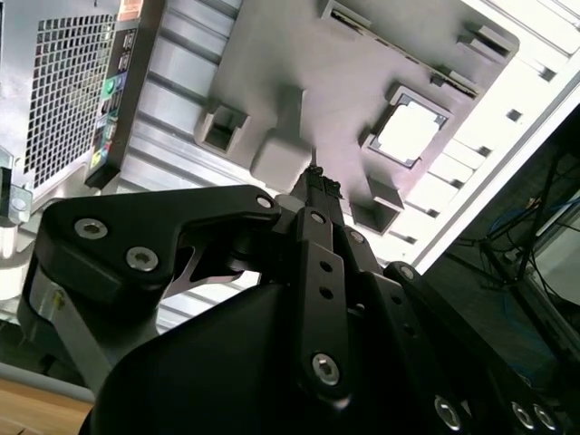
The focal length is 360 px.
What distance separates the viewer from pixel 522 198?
1282 mm

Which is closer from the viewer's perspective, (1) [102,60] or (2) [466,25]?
(1) [102,60]

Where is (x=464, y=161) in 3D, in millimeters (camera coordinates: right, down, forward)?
(174, -53, 353)

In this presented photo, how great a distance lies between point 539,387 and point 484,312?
0.710 metres

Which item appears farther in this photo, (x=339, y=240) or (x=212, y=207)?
(x=339, y=240)

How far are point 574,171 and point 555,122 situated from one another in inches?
44.17

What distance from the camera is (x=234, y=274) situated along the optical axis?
0.110 m

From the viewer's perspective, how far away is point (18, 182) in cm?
21.2

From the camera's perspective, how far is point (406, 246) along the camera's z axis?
1.347 feet

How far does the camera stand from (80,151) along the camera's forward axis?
11.09 inches

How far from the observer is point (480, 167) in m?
0.356

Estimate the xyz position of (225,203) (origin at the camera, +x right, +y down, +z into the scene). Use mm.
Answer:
(-18, -4, 104)

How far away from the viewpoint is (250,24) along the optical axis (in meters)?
0.292

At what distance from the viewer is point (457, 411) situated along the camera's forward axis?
6.6 cm

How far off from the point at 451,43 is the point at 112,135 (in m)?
0.304

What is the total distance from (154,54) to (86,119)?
0.087m

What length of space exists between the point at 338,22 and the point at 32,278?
265 mm

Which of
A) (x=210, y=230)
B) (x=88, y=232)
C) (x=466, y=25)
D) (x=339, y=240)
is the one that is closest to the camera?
(x=88, y=232)

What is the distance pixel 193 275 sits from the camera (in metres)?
0.102

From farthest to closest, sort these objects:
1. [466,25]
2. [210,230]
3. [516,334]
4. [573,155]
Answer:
[516,334] → [573,155] → [466,25] → [210,230]

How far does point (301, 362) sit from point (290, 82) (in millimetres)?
289

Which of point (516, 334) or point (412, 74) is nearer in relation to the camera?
point (412, 74)

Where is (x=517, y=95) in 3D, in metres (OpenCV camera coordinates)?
(0.204, -0.108, 0.318)
